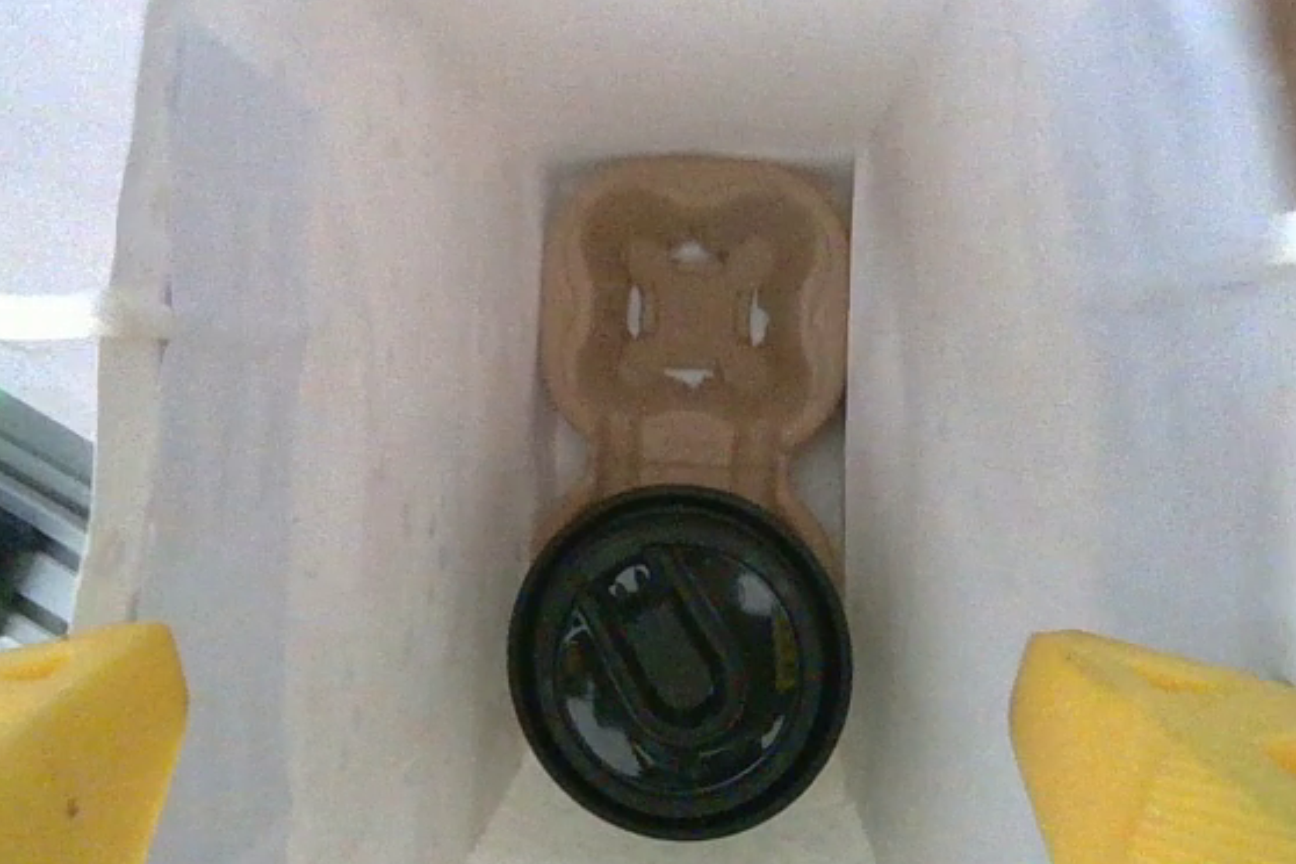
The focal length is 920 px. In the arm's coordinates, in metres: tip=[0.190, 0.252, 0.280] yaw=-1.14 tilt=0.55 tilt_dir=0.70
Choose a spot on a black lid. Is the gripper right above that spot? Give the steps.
Black lid: pixel (679, 663)
Spot straight below the gripper: (683, 516)
Gap right in the picture ~ -0.001 m
Gap up in the picture ~ -0.035 m
Picture right, in the arm's axes = (cos(yaw), sin(yaw)) = (cos(-1.14), sin(-1.14)) = (0.418, -0.909)
Picture up, in the arm's axes = (-sin(yaw), cos(yaw)) = (0.909, 0.418)
Move = gap right * picture right + gap up * picture up = -0.001 * (0.418, -0.909) + (-0.035) * (0.909, 0.418) = (-0.032, -0.014) m
Target = tip + move = (0.190, 0.252) + (-0.032, -0.014) = (0.158, 0.238) m
Distance to move = sqrt((-0.032)**2 + (-0.014)**2) = 0.035 m
Lined up (within 0.02 m)? 0.035 >= 0.02, so no
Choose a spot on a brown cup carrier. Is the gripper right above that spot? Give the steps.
Brown cup carrier: pixel (695, 296)
Spot straight below the gripper: (683, 516)
Gap right in the picture ~ -0.001 m
Gap up in the picture ~ 0.067 m
Picture right, in the arm's axes = (cos(yaw), sin(yaw)) = (cos(-1.14), sin(-1.14)) = (0.418, -0.909)
Picture up, in the arm's axes = (-sin(yaw), cos(yaw)) = (0.909, 0.418)
Move = gap right * picture right + gap up * picture up = -0.001 * (0.418, -0.909) + 0.067 * (0.909, 0.418) = (0.060, 0.029) m
Target = tip + move = (0.190, 0.252) + (0.060, 0.029) = (0.250, 0.281) m
Distance to move = sqrt(0.060**2 + 0.029**2) = 0.067 m
Lined up (within 0.02 m)? 0.067 >= 0.02, so no
